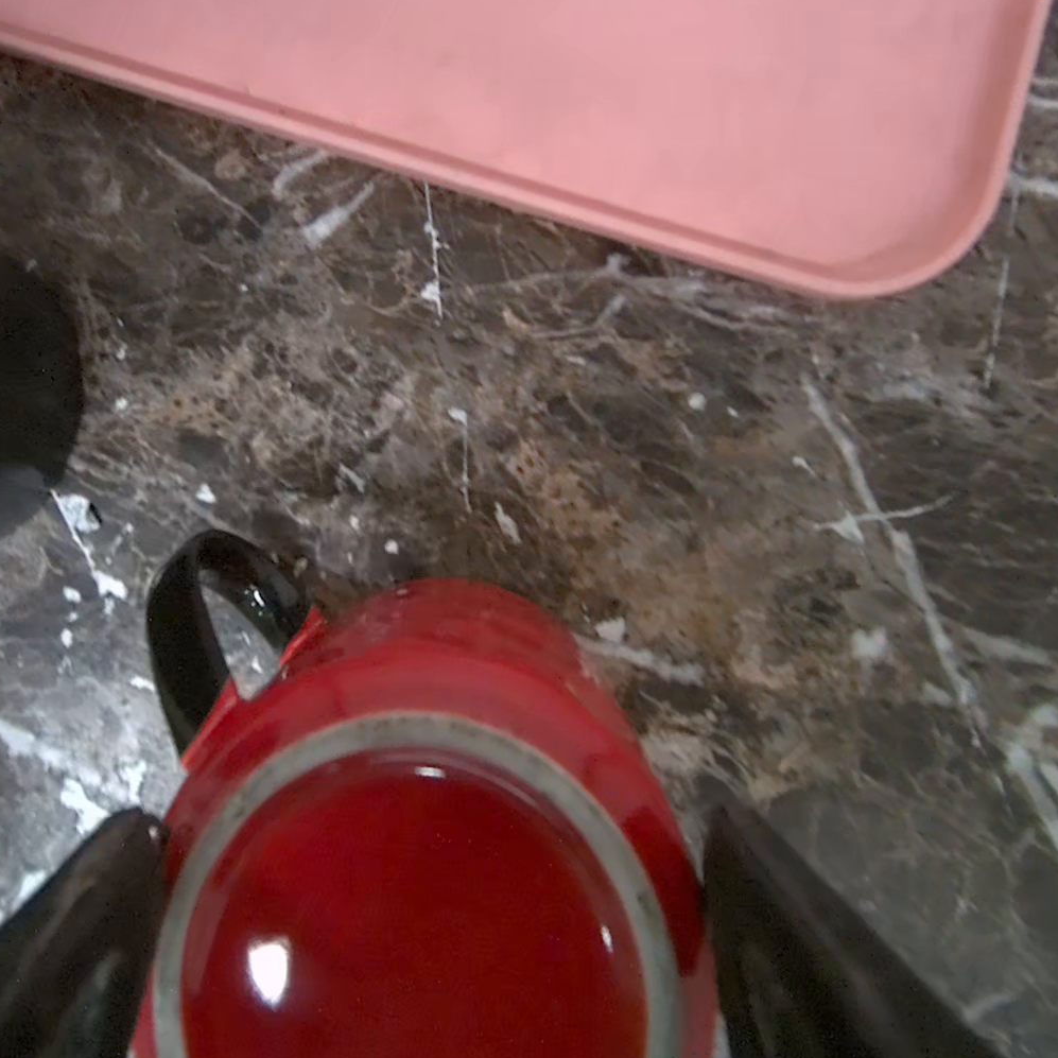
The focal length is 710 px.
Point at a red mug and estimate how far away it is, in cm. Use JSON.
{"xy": [436, 905], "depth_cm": 9.5}
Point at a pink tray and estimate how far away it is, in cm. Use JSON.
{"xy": [677, 25], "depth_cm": 18.9}
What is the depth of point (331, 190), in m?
0.195
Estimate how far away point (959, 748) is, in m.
0.169
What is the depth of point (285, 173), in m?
0.197
